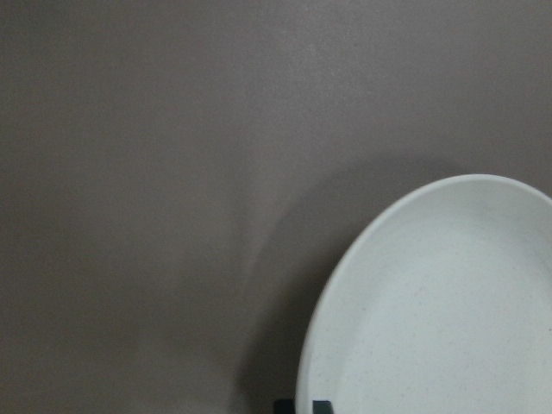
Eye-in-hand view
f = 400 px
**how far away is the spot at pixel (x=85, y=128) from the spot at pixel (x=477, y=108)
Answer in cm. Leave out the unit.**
20.4

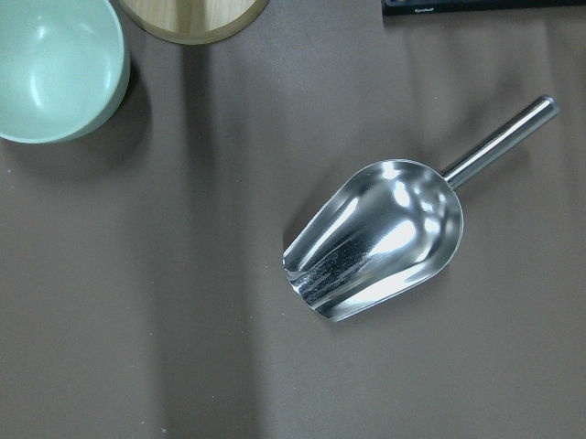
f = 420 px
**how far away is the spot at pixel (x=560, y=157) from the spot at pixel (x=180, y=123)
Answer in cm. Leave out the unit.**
32.3

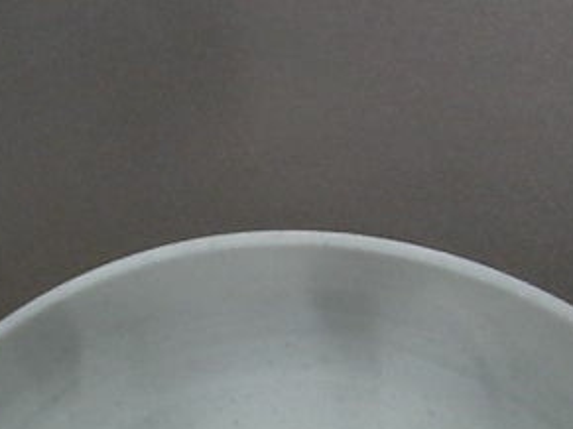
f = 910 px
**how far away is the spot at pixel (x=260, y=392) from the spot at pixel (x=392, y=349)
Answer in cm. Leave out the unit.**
2.9

